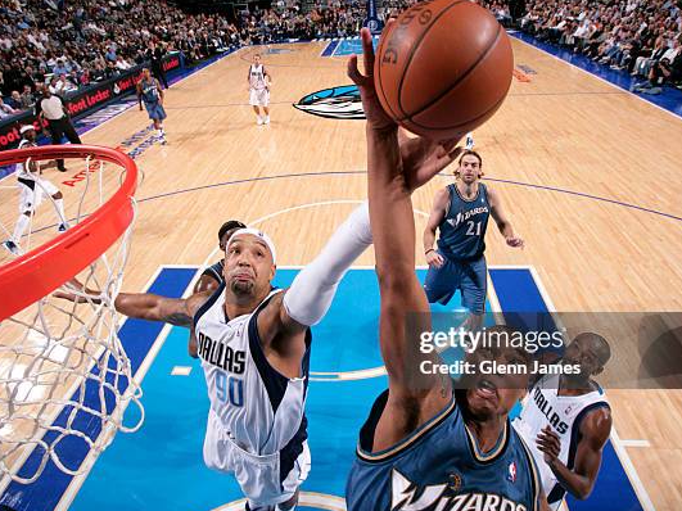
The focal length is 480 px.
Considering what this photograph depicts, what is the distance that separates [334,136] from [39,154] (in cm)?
814

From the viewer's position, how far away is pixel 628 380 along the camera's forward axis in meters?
4.33

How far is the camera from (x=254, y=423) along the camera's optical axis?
2.50m

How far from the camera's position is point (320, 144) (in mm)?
10288

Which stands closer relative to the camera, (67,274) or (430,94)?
(430,94)

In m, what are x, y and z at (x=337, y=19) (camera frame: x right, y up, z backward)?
(-0.23, 13.18, -26.97)

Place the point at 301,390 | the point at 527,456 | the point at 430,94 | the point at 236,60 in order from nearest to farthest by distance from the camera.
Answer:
the point at 430,94, the point at 527,456, the point at 301,390, the point at 236,60

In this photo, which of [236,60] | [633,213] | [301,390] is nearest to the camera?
[301,390]

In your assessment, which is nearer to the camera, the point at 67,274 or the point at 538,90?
the point at 67,274

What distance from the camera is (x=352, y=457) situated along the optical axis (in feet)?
11.9

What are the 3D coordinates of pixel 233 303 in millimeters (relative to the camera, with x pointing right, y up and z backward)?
(-569, -254, -2533)

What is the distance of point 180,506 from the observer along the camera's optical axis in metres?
3.32

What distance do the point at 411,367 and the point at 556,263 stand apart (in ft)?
16.6

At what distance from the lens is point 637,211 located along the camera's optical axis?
698 cm

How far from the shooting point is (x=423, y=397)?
1403mm

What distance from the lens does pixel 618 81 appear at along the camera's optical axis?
1419 cm

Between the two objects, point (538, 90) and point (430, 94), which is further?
point (538, 90)

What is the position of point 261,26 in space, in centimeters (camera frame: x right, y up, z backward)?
(-453, 1300, -2729)

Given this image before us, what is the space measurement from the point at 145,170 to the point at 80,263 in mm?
7985

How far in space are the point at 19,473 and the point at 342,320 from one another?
9.77 feet

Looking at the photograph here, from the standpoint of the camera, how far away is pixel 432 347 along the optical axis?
1.43m

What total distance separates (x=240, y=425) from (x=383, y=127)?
192cm

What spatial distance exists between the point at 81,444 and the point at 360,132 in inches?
335
